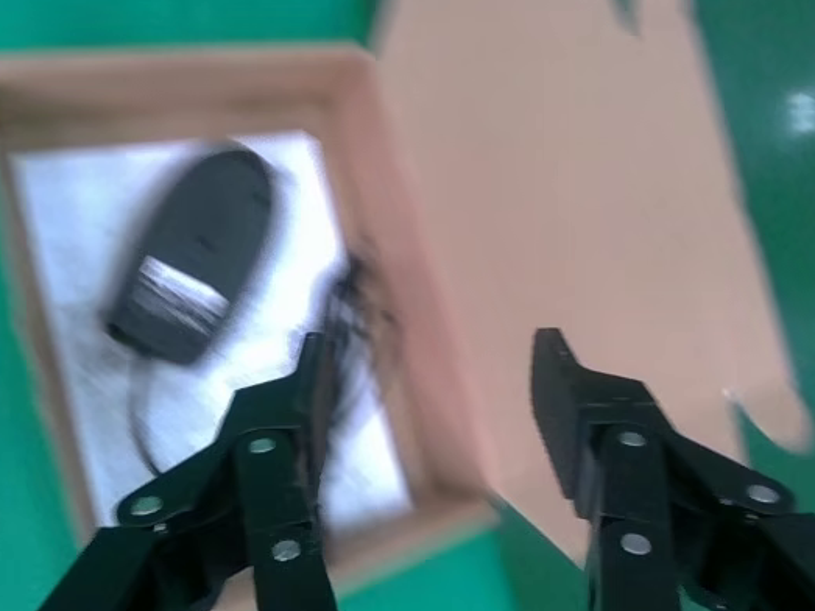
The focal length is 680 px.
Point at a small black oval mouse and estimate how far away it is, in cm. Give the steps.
Location: (192, 261)
Edge pixels: (144, 353), (251, 152)
Size in pixels = √((251 - 144)² + (353 - 152)²) = 228 px
Physical size ≈ 10.8 cm
Depth = focal length × physical size / size in pixels = 680 × 10.8 / 228 = 32.2 cm
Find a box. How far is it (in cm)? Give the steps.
Location: (532, 178)
Edge pixels: (344, 45), (451, 538)
Size in pixels = √((451 - 344)² + (538 - 45)²) = 504 px
Physical size ≈ 25.1 cm
Depth = focal length × physical size / size in pixels = 680 × 25.1 / 504 = 33.9 cm
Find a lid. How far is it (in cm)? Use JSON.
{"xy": [555, 108], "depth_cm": 38.3}
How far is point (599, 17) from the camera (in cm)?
40.2
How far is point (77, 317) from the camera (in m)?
0.303
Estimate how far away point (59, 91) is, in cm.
29.1
